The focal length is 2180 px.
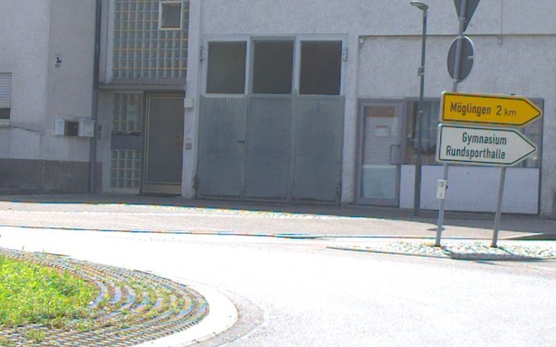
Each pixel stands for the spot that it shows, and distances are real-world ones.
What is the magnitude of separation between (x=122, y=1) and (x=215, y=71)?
275cm

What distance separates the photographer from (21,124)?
44900 millimetres

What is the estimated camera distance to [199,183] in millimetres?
44633

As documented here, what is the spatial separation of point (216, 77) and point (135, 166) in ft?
9.47

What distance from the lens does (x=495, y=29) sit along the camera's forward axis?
40.9m

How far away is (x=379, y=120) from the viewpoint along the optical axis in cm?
4256

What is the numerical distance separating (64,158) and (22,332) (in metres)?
31.6

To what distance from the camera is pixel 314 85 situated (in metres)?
43.3

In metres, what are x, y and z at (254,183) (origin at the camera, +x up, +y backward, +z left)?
(-0.20, -44.06, 0.47)

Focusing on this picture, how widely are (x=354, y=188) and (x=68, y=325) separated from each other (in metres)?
29.6

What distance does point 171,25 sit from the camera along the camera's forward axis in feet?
149

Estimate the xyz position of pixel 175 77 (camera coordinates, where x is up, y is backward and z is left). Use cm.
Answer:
(199, -4521, 213)

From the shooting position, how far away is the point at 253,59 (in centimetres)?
4558

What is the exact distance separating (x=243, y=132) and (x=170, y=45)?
2669 millimetres

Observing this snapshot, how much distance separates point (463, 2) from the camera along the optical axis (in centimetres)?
4150

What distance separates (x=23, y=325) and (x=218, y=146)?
1238 inches

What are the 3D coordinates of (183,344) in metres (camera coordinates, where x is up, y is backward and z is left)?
(-1.02, -13.05, 0.56)

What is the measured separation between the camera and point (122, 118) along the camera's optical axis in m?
45.9
